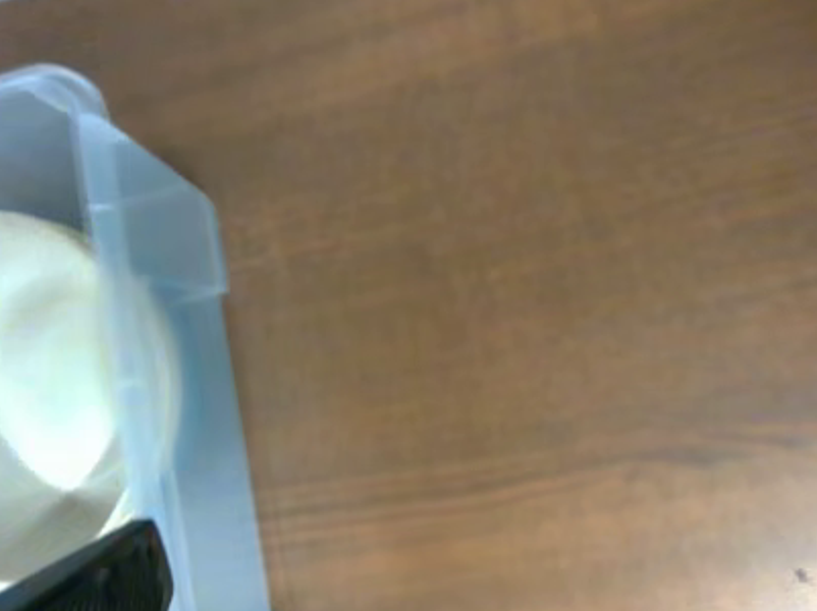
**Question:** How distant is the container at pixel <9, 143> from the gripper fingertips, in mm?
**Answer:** 375 mm

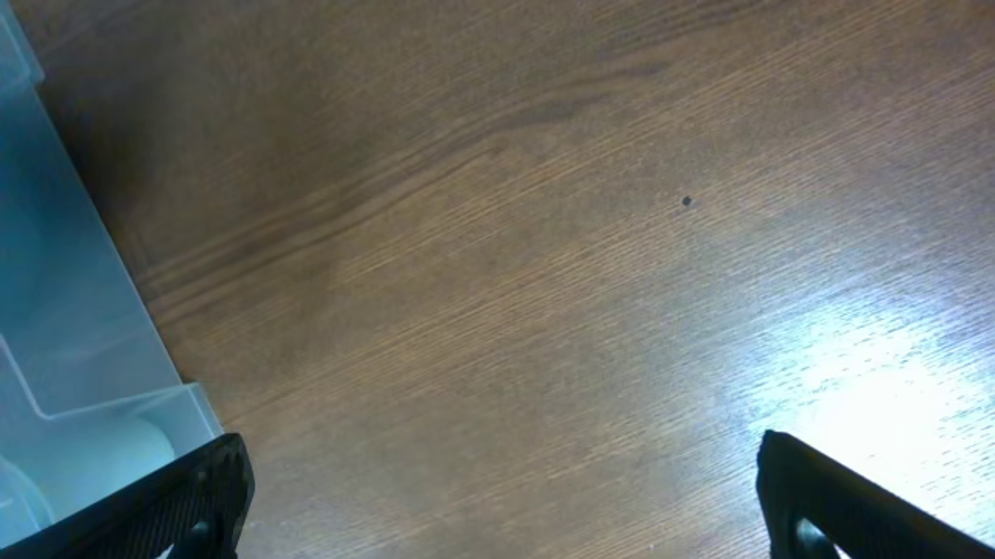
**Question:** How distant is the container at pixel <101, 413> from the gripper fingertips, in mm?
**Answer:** 269 mm

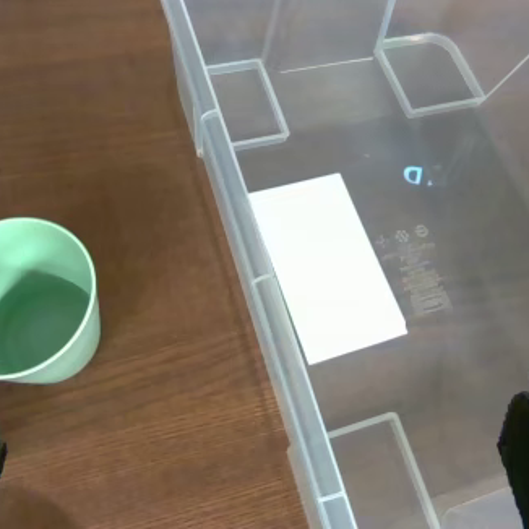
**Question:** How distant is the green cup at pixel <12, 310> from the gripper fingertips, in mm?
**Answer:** 262 mm

